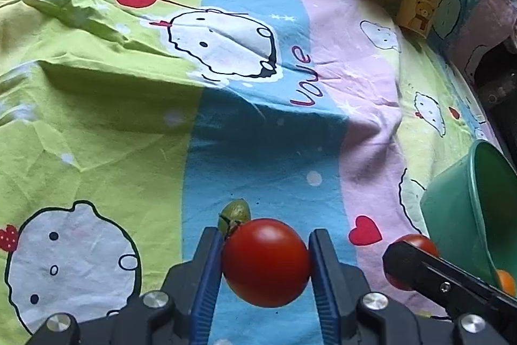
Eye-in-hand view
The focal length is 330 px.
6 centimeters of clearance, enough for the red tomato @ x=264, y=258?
yep
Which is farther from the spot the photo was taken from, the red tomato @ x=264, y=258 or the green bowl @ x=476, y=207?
green bowl
